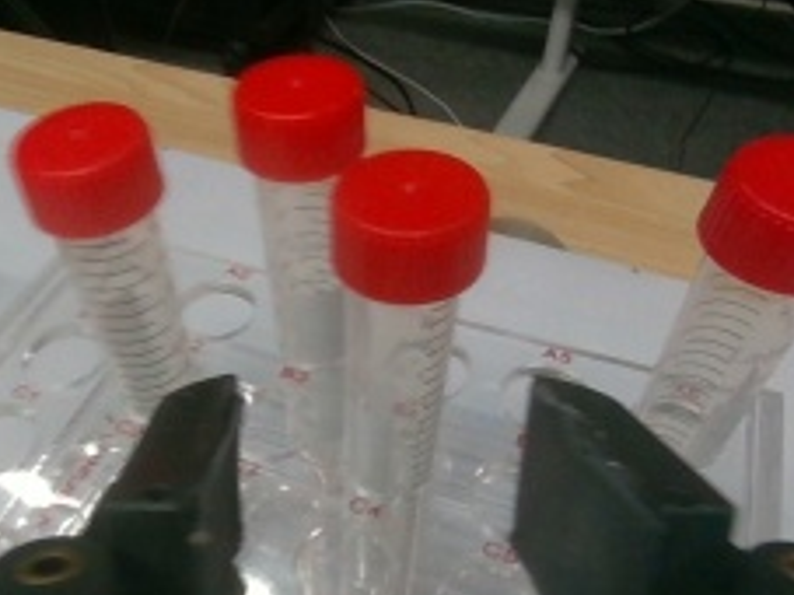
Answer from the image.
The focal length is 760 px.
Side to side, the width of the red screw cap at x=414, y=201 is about 19 millimeters.
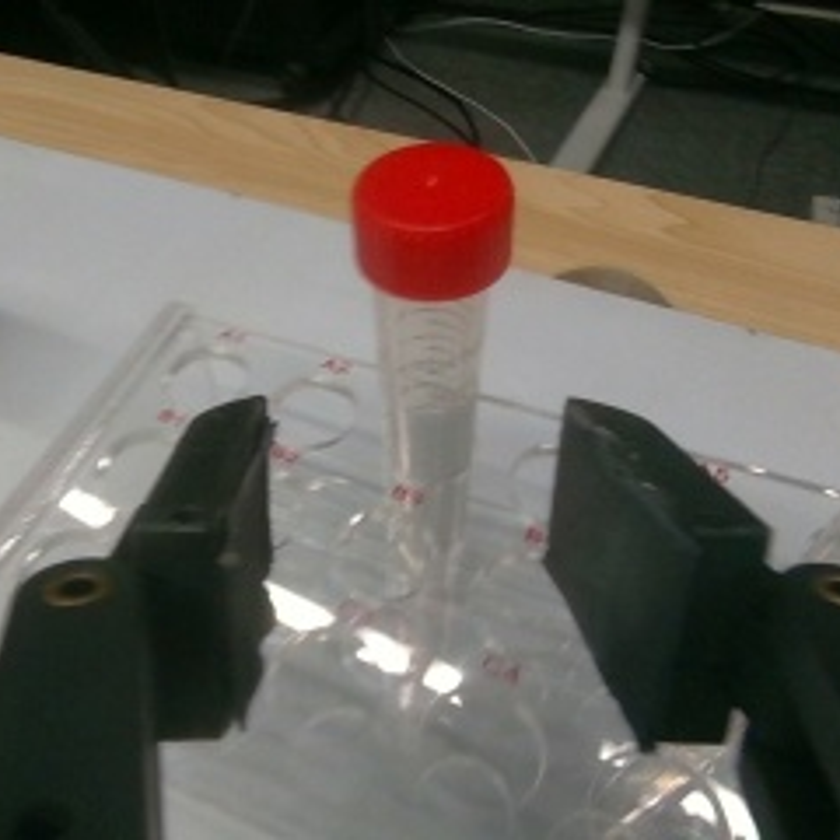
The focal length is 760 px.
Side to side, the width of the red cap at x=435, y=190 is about 19 millimeters.
